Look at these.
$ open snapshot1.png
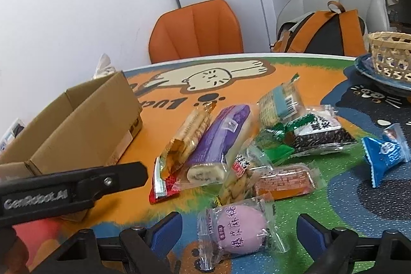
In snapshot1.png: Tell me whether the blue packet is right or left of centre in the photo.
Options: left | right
right

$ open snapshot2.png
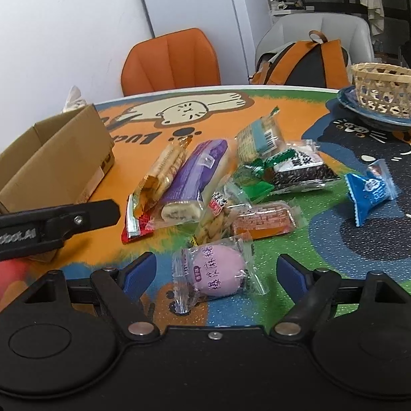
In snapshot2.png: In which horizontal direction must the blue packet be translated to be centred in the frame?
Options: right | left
left

